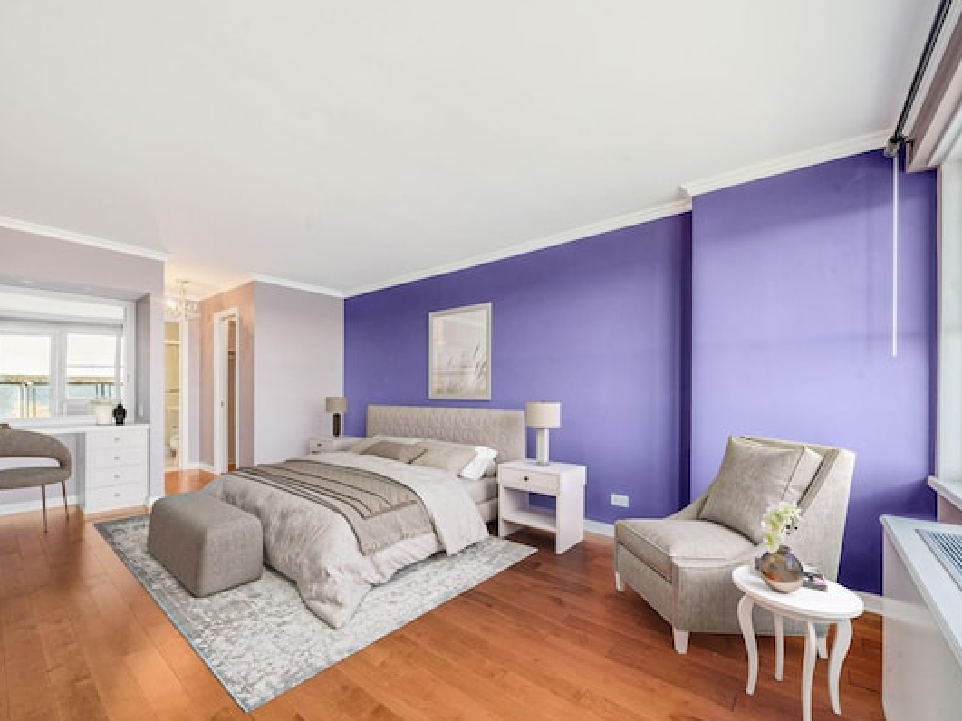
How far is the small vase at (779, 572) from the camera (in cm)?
165.6
